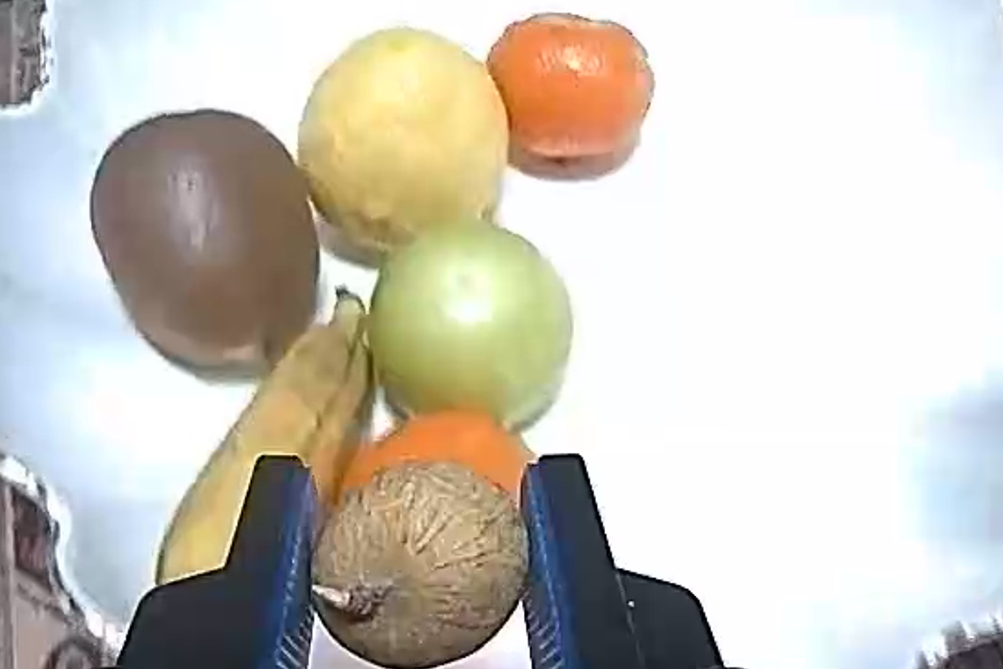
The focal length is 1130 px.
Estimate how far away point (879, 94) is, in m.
0.305
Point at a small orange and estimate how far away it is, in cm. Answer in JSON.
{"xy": [572, 92], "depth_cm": 30.1}
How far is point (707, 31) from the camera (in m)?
0.336
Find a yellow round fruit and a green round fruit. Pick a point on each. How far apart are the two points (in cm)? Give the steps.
Yellow round fruit: at (404, 138), depth ≈ 27.1 cm
Green round fruit: at (472, 320), depth ≈ 24.3 cm
Gap across the image ≈ 4.4 cm
Depth gap = 27.1 - 24.3 = 2.8 cm
Distance = √(gap across the image² + depth gap²) = √(4.4² + 2.8²) = 5.2 cm
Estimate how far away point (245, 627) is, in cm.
8.7
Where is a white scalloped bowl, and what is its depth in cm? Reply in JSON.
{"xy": [888, 244], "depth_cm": 29.0}
